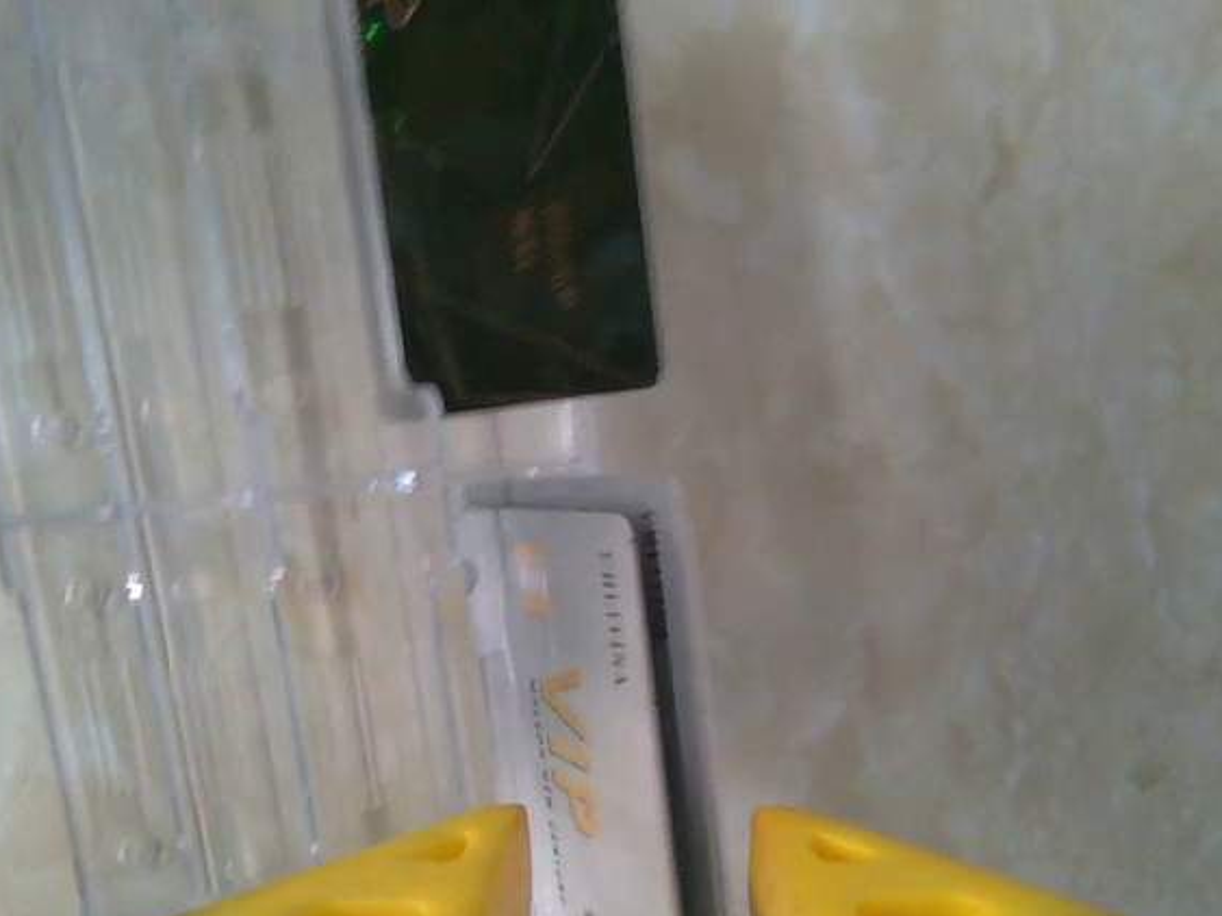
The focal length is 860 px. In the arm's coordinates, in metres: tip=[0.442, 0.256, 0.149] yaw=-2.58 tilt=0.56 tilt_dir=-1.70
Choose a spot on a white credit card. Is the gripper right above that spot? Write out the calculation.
White credit card: at (558, 606)
Spot straight below the gripper: (552, 758)
Error right in the picture ~ 0.000 m
Error up in the picture ~ 0.022 m
Picture right, in the arm's axes = (cos(yaw), sin(yaw)) = (cos(-2.58), sin(-2.58)) = (-0.846, -0.533)
Picture up, in the arm's axes = (-sin(yaw), cos(yaw)) = (0.533, -0.846)
Move = error right * picture right + error up * picture up = 0.000 * (-0.846, -0.533) + 0.022 * (0.533, -0.846) = (0.012, -0.019) m
Target = tip + move = (0.442, 0.256) + (0.012, -0.019) = (0.454, 0.237) m
Distance to move = sqrt(0.012**2 + (-0.019)**2) = 0.022 m
Lined up (within 0.02 m)? 0.022 >= 0.02, so no
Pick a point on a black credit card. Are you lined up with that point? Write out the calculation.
Black credit card: at (495, 94)
Spot straight below the gripper: (552, 758)
Error right in the picture ~ -0.007 m
Error up in the picture ~ 0.096 m
Picture right, in the arm's axes = (cos(yaw), sin(yaw)) = (cos(-2.58), sin(-2.58)) = (-0.846, -0.533)
Picture up, in the arm's axes = (-sin(yaw), cos(yaw)) = (0.533, -0.846)
Move = error right * picture right + error up * picture up = -0.007 * (-0.846, -0.533) + 0.096 * (0.533, -0.846) = (0.057, -0.077) m
Target = tip + move = (0.442, 0.256) + (0.057, -0.077) = (0.499, 0.179) m
Distance to move = sqrt(0.057**2 + (-0.077)**2) = 0.096 m
Lined up (within 0.02 m)? 0.096 >= 0.02, so no
